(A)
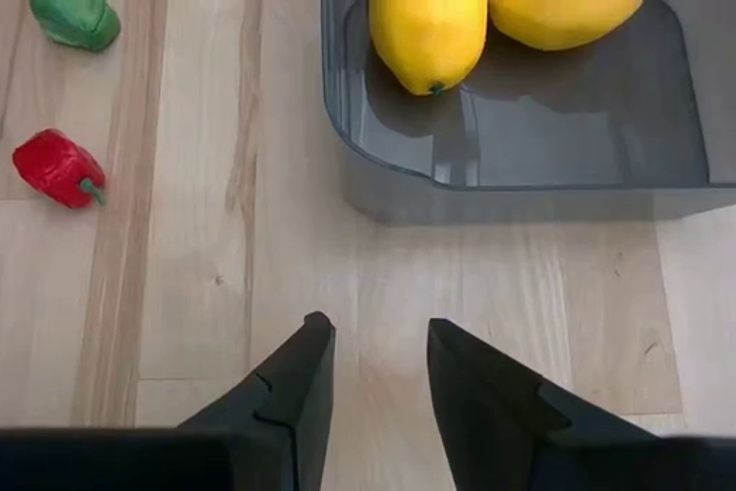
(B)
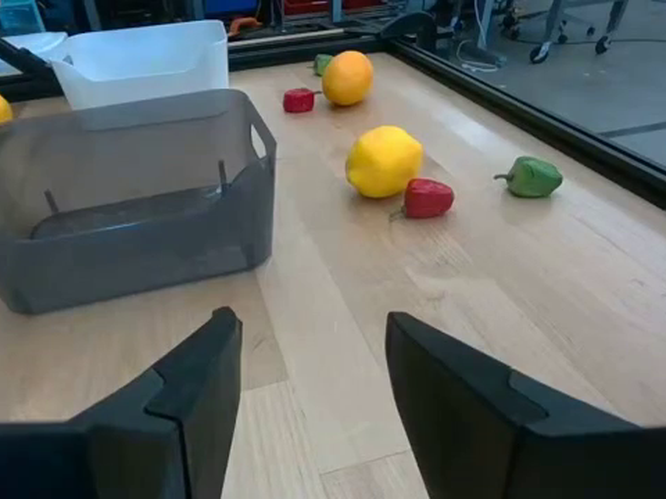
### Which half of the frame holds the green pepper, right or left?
right

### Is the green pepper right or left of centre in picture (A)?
left

